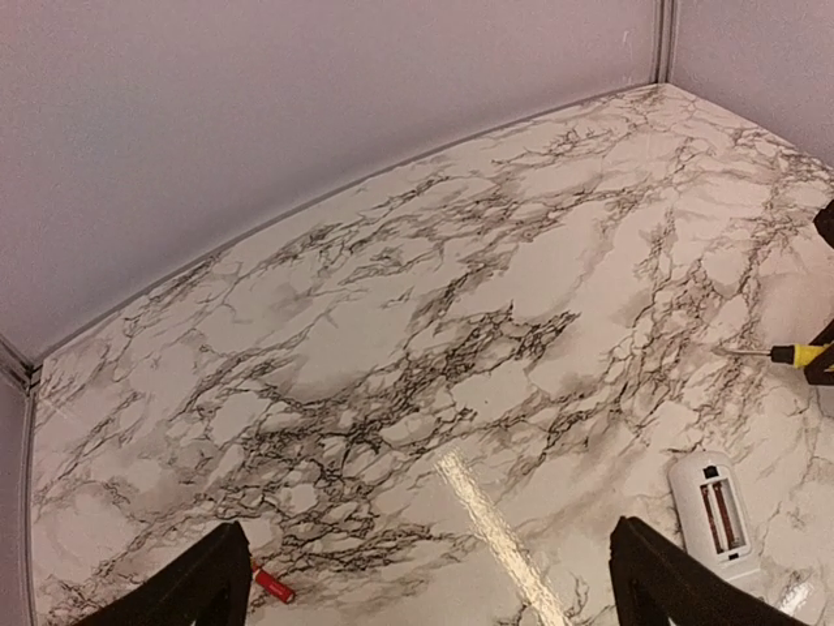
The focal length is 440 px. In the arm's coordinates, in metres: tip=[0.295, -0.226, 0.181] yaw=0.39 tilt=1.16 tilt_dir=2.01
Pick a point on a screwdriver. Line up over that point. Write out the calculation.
Screwdriver: at (798, 355)
Going straight down, the gripper lands at: (468, 609)
Error right in the picture ≈ 0.261 m
Error up in the picture ≈ 0.123 m
Picture right, in the arm's axes = (cos(yaw), sin(yaw)) = (cos(0.39), sin(0.39)) = (0.925, 0.380)
Picture up, in the arm's axes = (-sin(yaw), cos(yaw)) = (-0.380, 0.925)
Move = error right · picture right + error up · picture up = 0.261 · (0.925, 0.380) + 0.123 · (-0.380, 0.925) = (0.195, 0.213) m
New position = tip + move = (0.295, -0.226) + (0.195, 0.213) = (0.490, -0.013) m
Length of the move = √(0.195² + 0.213²) = 0.289 m
Already lined up (within 0.02 m)? 0.289 ≥ 0.02, so no
